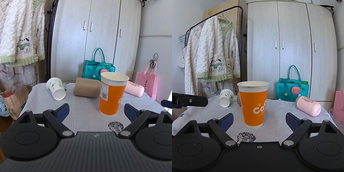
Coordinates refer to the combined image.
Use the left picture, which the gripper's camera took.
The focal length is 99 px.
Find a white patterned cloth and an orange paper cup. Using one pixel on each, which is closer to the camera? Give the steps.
White patterned cloth: pixel (81, 113), depth ≈ 30.4 cm
Orange paper cup: pixel (112, 95), depth ≈ 26.8 cm
Depths: 26.8 < 30.4
Answer: orange paper cup
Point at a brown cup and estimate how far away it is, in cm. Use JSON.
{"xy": [87, 89], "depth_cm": 38.3}
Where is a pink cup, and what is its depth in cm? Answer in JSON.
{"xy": [134, 89], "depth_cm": 47.1}
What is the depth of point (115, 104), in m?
0.283
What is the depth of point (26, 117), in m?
0.075
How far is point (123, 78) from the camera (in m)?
0.295
